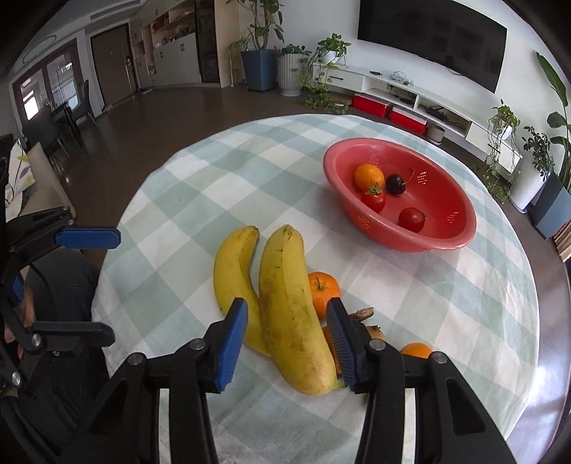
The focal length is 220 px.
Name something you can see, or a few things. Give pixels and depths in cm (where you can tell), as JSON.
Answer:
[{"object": "checked tablecloth", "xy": [200, 200], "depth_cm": 26.1}, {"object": "larger banana", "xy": [293, 313], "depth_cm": 12.1}, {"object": "red colander", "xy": [453, 236]}]

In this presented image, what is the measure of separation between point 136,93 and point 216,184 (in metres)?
5.671

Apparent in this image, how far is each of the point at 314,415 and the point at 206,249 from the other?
18.8 cm

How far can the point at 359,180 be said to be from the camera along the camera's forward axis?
0.258m

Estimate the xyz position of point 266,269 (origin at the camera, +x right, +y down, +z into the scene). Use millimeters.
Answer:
(-14, 15, 155)

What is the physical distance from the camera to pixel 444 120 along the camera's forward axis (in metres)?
1.275

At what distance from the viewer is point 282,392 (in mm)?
144

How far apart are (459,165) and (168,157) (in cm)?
161.9

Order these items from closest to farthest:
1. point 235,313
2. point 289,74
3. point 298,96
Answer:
point 235,313, point 289,74, point 298,96

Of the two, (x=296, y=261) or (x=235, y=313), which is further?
(x=296, y=261)

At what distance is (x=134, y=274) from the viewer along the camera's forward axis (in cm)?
19.6

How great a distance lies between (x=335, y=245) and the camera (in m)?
0.226

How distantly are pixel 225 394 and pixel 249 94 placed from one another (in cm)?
266.9

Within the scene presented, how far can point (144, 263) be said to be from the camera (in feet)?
0.673

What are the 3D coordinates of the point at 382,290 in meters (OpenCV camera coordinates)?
(0.093, 0.041, 0.195)

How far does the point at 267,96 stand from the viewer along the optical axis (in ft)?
6.373

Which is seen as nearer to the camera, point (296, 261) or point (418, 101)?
point (296, 261)

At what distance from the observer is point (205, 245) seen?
0.222 m
